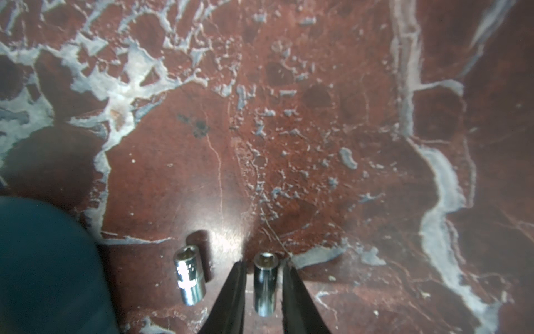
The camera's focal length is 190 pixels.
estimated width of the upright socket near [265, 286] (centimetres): 1.1
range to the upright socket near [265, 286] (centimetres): 8.8
